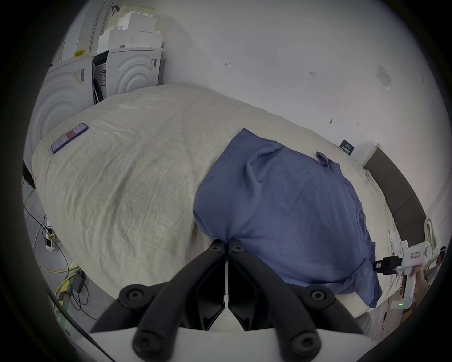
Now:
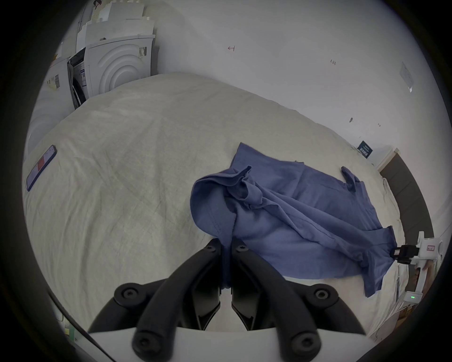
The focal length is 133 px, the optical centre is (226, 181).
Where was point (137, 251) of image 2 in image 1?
[172, 173]
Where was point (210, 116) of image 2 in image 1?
[214, 114]
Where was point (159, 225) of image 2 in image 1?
[187, 161]
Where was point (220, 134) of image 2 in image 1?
[222, 124]
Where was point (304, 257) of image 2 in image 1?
[282, 187]
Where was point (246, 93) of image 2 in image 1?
[240, 102]
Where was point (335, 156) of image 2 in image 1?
[312, 147]
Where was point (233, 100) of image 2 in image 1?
[230, 106]
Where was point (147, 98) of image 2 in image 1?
[164, 100]
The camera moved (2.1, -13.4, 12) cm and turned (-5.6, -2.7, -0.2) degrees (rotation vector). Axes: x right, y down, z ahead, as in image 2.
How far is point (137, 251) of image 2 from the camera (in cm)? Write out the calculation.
In image 1: (172, 173)
Lens distortion: too large to triangulate
Depth by eye ≈ 13.4 cm
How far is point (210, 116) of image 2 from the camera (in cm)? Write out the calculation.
In image 1: (214, 114)
Lens distortion: too large to triangulate
Depth by eye ≈ 35.6 cm
